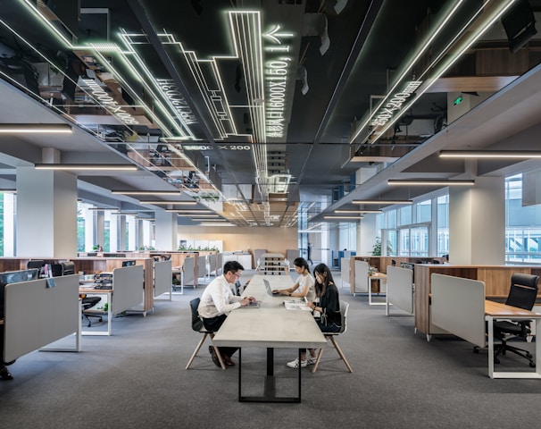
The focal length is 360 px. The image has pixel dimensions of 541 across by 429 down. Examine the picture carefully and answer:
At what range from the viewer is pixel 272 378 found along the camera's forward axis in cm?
381

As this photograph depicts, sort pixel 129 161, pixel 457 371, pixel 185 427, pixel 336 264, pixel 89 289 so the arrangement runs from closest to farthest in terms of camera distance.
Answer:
pixel 185 427 → pixel 457 371 → pixel 89 289 → pixel 129 161 → pixel 336 264

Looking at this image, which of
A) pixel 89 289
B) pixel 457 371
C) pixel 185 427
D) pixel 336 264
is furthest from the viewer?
pixel 336 264

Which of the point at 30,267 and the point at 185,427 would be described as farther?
the point at 30,267

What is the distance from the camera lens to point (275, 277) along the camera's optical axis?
7773mm

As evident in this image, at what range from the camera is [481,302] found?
4.42 metres

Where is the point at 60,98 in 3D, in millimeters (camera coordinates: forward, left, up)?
(4020, 2335, 1284)

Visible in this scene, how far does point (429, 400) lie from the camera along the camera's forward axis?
3.58 m

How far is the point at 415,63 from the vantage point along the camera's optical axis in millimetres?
3246

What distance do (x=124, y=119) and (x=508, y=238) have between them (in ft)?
34.3

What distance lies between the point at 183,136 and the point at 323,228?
23.5 m

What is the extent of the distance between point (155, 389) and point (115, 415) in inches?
23.9

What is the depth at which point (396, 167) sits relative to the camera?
7.82 meters

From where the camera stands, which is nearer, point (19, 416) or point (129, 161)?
point (19, 416)

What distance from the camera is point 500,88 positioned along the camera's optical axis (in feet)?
11.5

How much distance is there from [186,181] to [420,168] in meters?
5.65

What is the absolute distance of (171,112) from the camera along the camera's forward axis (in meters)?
4.54

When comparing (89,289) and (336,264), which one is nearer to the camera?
(89,289)

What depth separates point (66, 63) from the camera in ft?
11.0

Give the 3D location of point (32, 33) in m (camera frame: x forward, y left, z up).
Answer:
(3.17, 2.09, 1.58)

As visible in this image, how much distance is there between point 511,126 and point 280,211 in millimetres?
10419

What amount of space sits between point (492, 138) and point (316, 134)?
316cm

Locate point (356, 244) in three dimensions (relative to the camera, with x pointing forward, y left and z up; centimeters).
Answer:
(2045, -487, -169)
